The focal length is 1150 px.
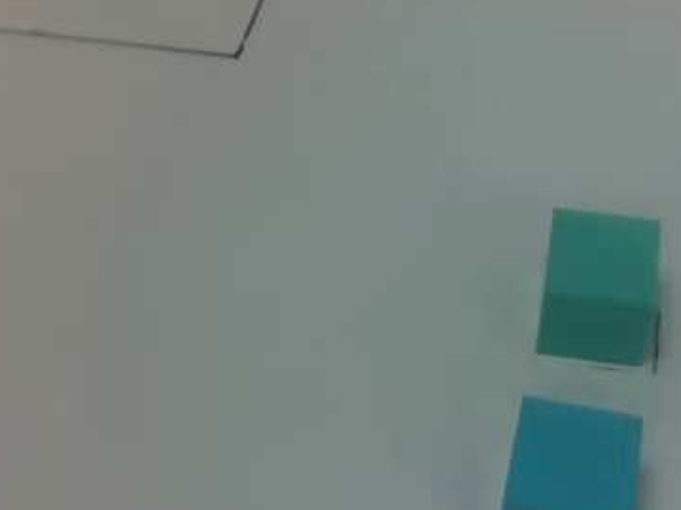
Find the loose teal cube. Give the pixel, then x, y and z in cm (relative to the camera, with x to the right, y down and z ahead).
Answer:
(600, 288), at (9.2, 1.2, 40.2)

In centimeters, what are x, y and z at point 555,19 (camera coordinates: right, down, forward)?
(10.4, -11.4, 56.2)

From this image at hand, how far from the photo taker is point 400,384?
42.1 centimetres

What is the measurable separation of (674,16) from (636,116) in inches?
3.09

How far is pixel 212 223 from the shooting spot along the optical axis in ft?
1.567

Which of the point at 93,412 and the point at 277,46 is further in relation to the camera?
the point at 277,46

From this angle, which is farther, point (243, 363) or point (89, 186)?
point (89, 186)

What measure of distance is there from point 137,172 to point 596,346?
0.208 meters

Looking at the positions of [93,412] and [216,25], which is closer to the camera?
[93,412]

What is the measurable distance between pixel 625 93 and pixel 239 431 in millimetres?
244

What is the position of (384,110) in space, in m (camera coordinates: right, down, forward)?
(0.020, -0.065, 0.522)

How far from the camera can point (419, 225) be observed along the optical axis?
474 millimetres

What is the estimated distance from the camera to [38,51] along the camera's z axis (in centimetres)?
55.4

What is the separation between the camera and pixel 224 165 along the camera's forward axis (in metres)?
0.501

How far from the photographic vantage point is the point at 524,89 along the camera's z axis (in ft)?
1.736

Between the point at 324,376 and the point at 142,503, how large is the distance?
0.079m

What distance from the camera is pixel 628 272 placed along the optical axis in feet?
1.333

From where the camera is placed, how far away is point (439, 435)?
406 mm
